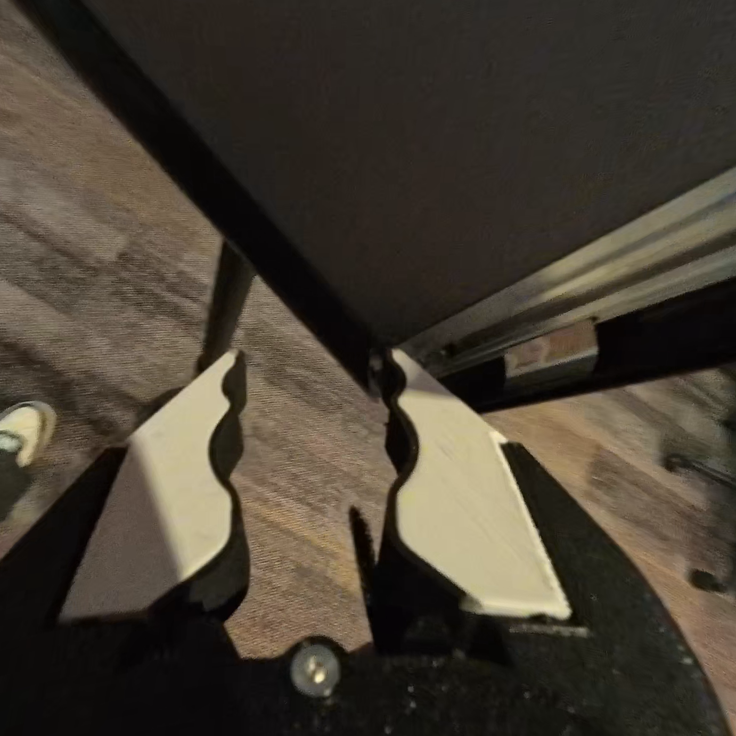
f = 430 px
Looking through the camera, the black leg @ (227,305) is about 30.3cm away.
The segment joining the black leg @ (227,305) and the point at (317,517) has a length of 84.6cm.
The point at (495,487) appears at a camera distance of 8.4cm.
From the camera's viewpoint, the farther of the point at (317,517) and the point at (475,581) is the point at (317,517).
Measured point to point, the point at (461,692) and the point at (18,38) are 164.4cm apart.
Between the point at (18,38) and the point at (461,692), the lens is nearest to the point at (461,692).
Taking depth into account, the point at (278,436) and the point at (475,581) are 103.1cm apart.
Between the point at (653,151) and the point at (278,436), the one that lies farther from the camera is the point at (278,436).
